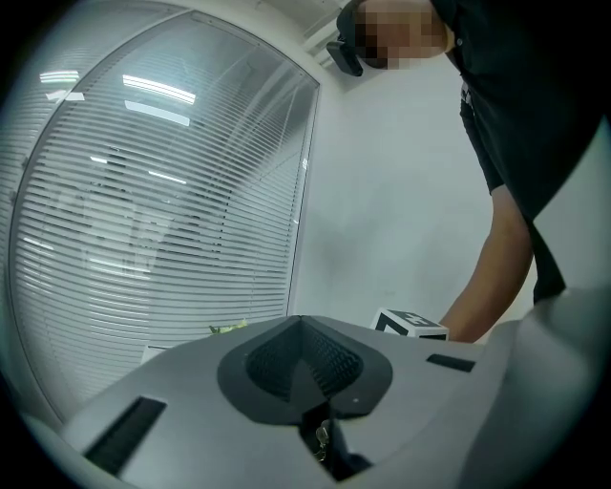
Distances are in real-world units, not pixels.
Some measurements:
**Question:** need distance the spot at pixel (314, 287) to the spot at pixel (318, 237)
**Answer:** Estimated: 0.224 meters.

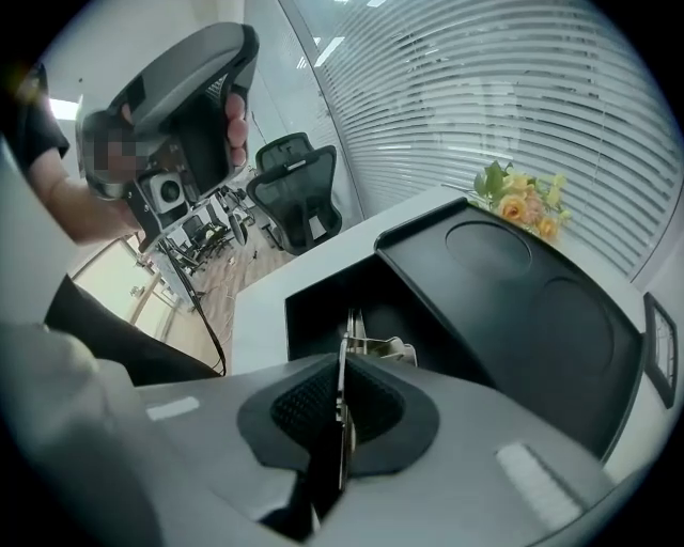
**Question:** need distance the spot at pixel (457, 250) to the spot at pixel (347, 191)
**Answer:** Estimated: 1.061 meters.

